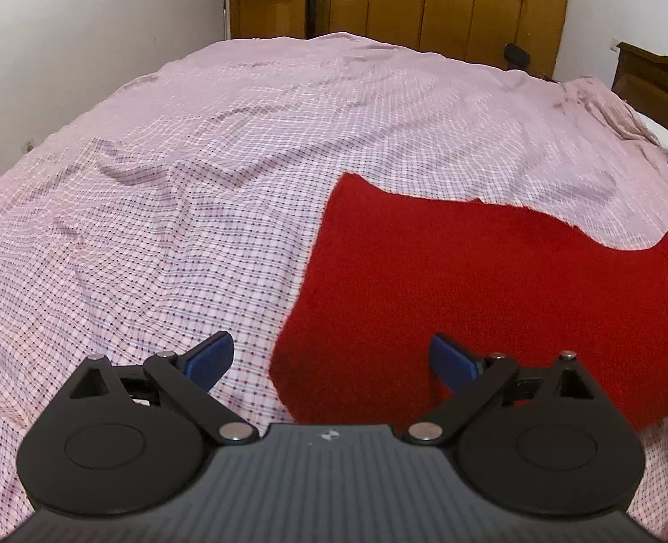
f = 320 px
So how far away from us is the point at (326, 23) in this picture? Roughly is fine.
211 cm

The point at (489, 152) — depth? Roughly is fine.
40 cm

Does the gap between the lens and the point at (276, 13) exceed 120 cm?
Yes

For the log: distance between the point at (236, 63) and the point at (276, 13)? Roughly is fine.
226 cm

